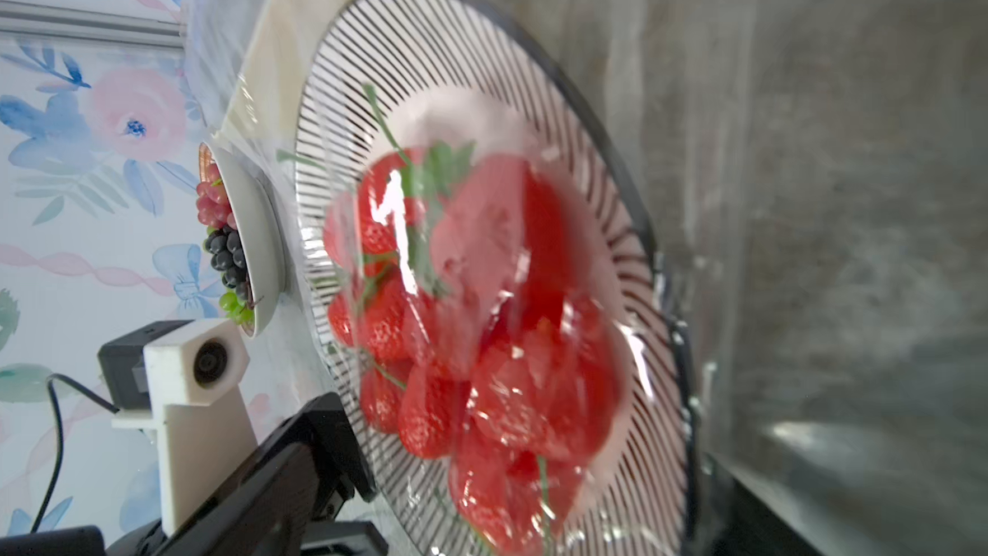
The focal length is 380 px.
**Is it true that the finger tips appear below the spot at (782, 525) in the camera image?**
no

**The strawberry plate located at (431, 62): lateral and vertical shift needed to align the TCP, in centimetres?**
left by 2.2 and up by 8.4

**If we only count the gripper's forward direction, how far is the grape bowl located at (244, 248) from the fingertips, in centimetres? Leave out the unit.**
23.4

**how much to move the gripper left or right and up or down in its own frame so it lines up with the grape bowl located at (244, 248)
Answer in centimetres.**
left by 22.8 and down by 6.0

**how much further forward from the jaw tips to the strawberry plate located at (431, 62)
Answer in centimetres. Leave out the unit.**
6.5

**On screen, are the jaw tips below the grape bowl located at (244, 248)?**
yes

